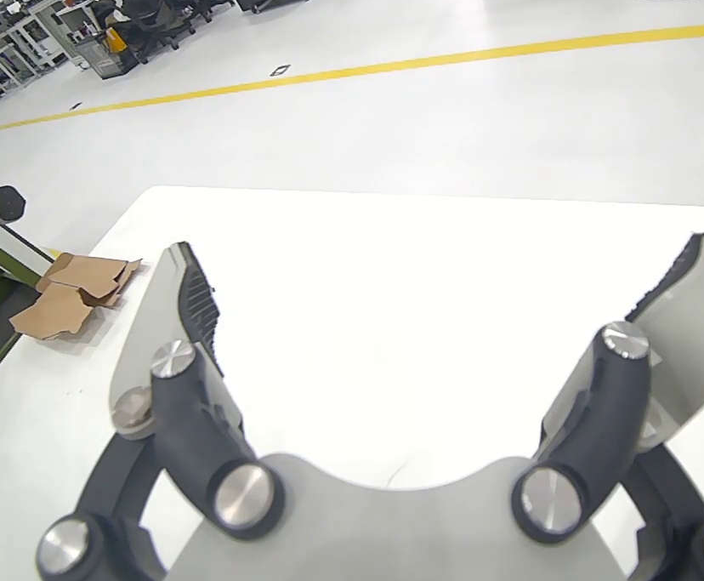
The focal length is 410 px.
Input: distance between the point at (48, 279) and the point at (25, 440) (cm)? Roughly is fine. Digits only.
Output: 25
Input: Give me the direct distance from the point at (153, 152) to the point at (166, 113). Report lengths in cm. Roughly is fine. Digits only.
Output: 47
Input: Range to the point at (591, 190) (cm)? Roughly is fine. Digits only.
Output: 109
Input: Between the point at (48, 279) and the point at (542, 164), which is at greater depth?
Output: point at (542, 164)
Input: Distance between the point at (542, 164) and the point at (227, 10) please
Report lengths in cm. Roughly is fine. Digits only.
Output: 383
Input: Check which of the point at (153, 152) and the point at (227, 10) is farther from the camera.
Output: point at (227, 10)
Input: Tell me the distance between the camera and the point at (166, 113). Report lengths in cm. Roughly is fine. Digits only.
Output: 264
Input: please estimate depth for the point at (25, 440)
Report lengths in cm. Roughly is fine. Digits only.
Output: 57
